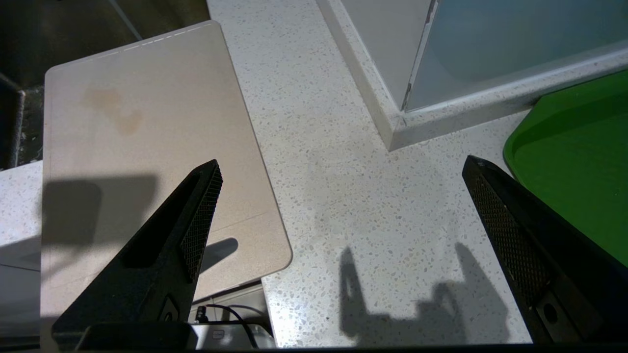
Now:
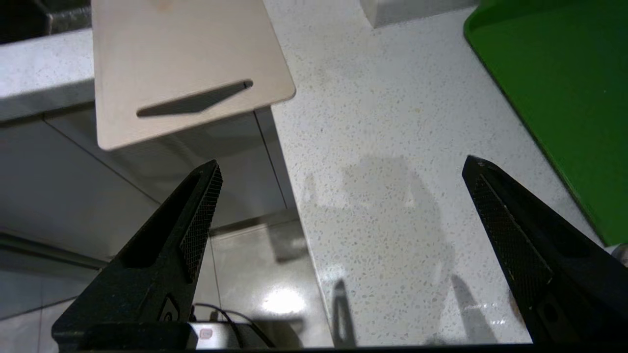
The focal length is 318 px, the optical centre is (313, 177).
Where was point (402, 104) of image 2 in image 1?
[431, 270]
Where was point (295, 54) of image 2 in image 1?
[290, 193]
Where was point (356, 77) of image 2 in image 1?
[369, 227]
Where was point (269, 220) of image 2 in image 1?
hidden
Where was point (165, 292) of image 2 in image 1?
on the gripper
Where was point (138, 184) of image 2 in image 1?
hidden
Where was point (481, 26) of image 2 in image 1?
[526, 144]
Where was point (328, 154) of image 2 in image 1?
out of view
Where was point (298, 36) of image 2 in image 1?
[293, 163]
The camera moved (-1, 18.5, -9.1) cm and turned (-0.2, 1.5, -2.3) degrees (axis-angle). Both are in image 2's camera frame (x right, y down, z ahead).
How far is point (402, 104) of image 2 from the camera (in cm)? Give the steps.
In image 1: (431, 270)
Lens distortion: small
Without the rotation = (431, 270) rotated by (0.2, -1.5, 2.3) degrees = (418, 272)
Disparity in y = 272 - 104 = 168 px
Pixels from centre = 272 - 177 = 95 px
Depth = (focal length * move down - pixels from centre * move ahead) / disparity = (318 * 18.5 - 95 * (-9.1)) / 168 = (5883 - (-864.5)) / 168 = 6747.5 / 168 = 40.2 cm
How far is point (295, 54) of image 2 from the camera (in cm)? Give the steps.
In image 1: (290, 193)
Lens distortion: small
Without the rotation = (290, 193) rotated by (0.2, -1.5, 2.3) degrees = (281, 191)
Disparity in y = 191 - 54 = 137 px
Pixels from centre = 191 - 177 = 14 px
Depth = (focal length * move down - pixels from centre * move ahead) / disparity = (318 * 18.5 - 14 * (-9.1)) / 137 = (5883 - (-127.4)) / 137 = 6010.4 / 137 = 43.9 cm
